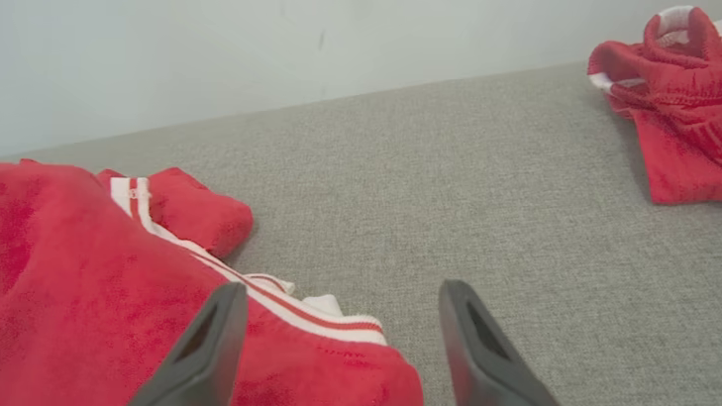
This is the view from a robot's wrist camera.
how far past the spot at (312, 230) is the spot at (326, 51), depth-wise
~28cm
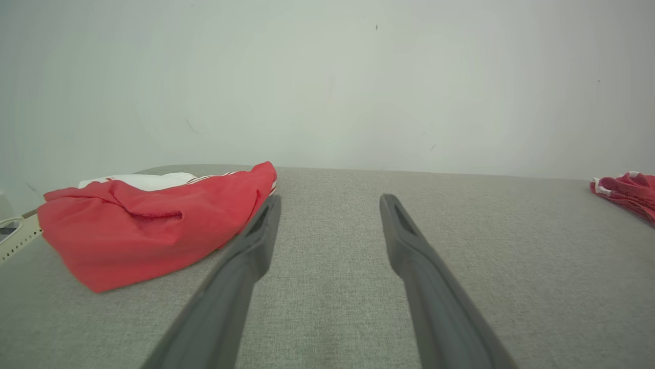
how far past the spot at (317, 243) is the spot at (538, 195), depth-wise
~14cm
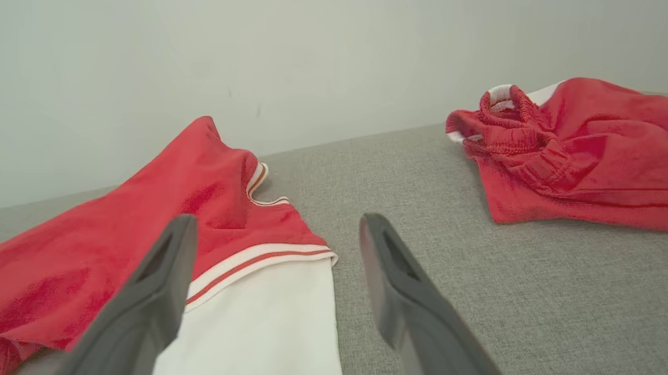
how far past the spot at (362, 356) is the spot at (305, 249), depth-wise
~5cm
